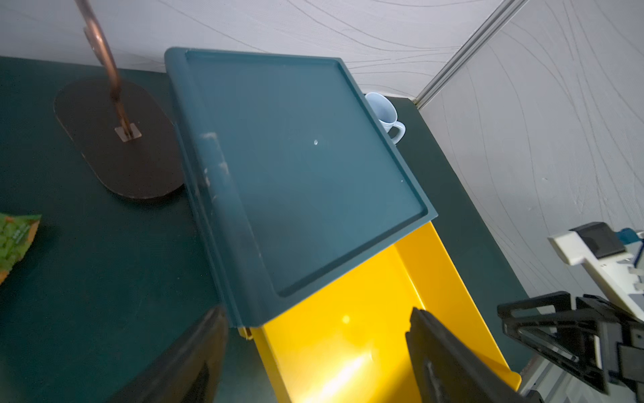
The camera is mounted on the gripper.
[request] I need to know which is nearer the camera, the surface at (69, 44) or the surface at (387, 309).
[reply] the surface at (387, 309)
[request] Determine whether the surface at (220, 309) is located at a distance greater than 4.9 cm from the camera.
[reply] yes
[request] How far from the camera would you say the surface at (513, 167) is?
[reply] roughly 60.6 cm
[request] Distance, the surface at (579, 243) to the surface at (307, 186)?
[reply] roughly 31.5 cm
